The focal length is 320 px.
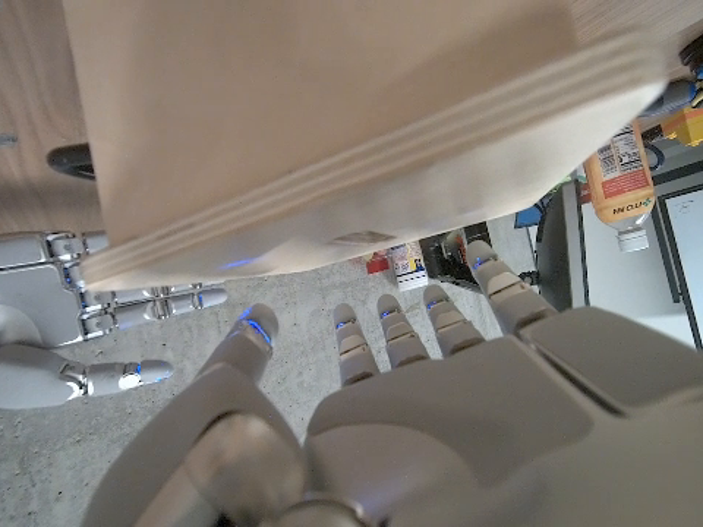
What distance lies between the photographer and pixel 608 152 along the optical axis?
0.448m

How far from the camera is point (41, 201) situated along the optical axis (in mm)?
303

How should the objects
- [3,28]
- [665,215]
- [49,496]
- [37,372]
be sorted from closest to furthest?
[3,28]
[37,372]
[49,496]
[665,215]

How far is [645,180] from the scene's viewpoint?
437 millimetres

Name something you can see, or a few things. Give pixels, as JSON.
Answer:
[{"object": "drawer", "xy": [343, 132]}]

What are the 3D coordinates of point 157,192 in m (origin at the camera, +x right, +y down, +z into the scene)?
(-0.052, -0.017, 0.087)

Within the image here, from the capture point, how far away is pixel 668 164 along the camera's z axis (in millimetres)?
1461

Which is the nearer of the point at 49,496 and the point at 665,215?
the point at 49,496

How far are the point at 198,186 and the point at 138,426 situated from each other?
736 millimetres

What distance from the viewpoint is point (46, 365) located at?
27.6 cm

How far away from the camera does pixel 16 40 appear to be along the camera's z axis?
15.2 centimetres

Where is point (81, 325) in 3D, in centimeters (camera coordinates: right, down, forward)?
(-25.4, 5.4, 29.6)

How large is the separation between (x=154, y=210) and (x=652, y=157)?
940 millimetres

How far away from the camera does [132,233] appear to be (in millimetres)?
89

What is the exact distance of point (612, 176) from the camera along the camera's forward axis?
0.447 metres

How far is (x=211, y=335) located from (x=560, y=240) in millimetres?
756

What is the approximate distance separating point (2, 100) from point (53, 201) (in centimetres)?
15.7

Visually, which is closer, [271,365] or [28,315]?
[28,315]
